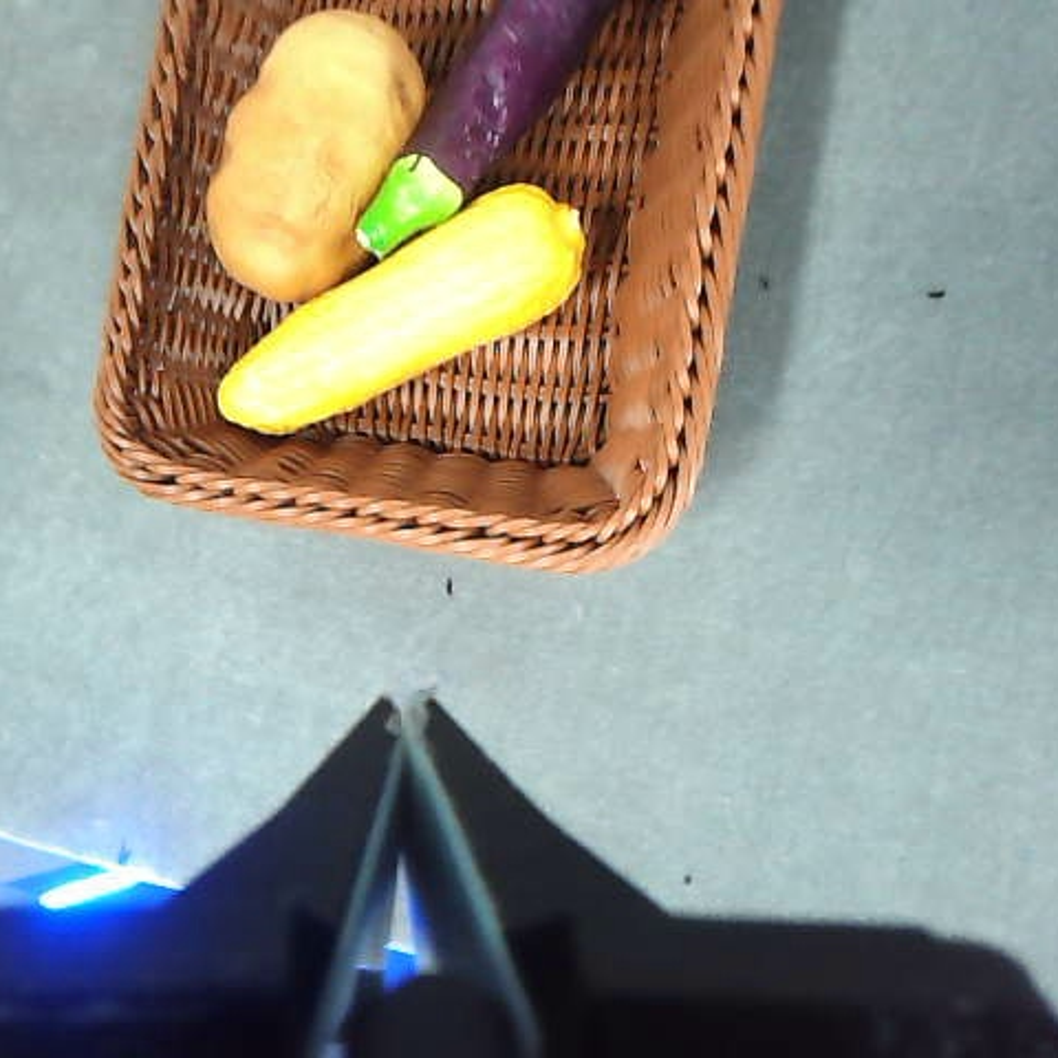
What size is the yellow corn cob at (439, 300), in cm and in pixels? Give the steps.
Physical span ≈ 12.8 cm
Endpoints: (239, 423), (577, 216)
Span in the image = √((577 - 239)² + (423 - 216)²) = 396 px
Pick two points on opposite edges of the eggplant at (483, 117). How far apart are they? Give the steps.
Physical span ≈ 2.8 cm
Endpoints: (441, 88), (517, 141)
Span in the image = √((517 - 441)² + (141 - 88)²) = 93 px
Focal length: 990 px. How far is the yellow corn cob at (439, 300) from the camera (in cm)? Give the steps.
Distance = focal length × physical span / span in the image = 990 × 12.8 / 396 = 32.0 cm
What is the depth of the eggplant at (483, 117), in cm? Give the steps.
Distance = focal length × physical span / span in the image = 990 × 2.8 / 93 = 29.8 cm
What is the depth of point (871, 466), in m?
0.324
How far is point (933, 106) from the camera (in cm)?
32.4
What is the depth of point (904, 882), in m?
0.316
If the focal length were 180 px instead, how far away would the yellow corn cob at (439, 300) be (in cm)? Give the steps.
Distance = focal length × physical span / span in the image = 180 × 12.8 / 396 = 5.8 cm
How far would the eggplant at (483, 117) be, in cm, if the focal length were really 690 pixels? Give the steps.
Distance = focal length × physical span / span in the image = 690 × 2.8 / 93 = 20.8 cm
